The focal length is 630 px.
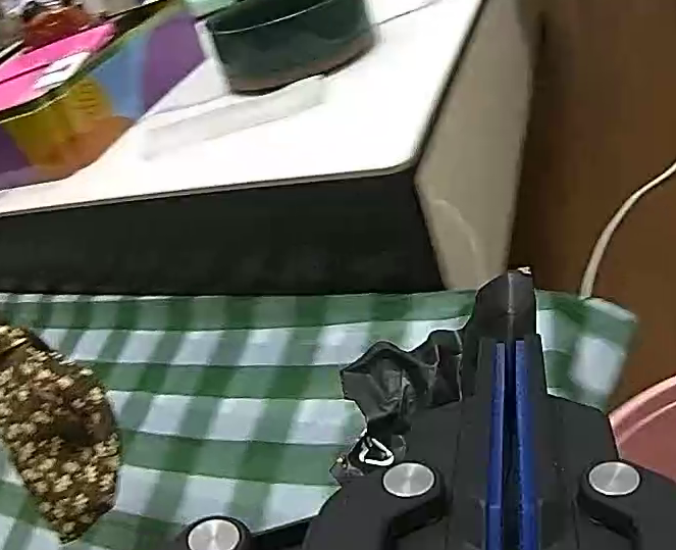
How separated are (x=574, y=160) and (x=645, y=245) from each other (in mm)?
264

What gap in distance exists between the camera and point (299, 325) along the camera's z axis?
425 millimetres

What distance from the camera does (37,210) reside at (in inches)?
19.03

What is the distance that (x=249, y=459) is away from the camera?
0.352m

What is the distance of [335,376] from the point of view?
1.249 feet

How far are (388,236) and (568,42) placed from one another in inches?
50.61

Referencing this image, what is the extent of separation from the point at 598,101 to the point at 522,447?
4.002ft

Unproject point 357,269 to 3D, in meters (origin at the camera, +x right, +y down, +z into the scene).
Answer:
(0.013, -0.003, 0.409)

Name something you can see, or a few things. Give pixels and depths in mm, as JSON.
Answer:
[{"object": "brown patterned wrapper", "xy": [45, 426], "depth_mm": 219}]

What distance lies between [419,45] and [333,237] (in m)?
0.197

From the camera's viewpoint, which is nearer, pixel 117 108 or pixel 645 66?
pixel 117 108

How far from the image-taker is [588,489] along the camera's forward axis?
0.074m

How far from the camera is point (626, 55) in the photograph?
4.145 ft

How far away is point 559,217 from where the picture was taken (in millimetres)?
901

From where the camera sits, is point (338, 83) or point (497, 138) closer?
point (338, 83)

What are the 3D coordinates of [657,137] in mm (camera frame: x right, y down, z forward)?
(556, -241, 980)

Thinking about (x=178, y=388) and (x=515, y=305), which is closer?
(x=515, y=305)

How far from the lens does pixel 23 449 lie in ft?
0.710
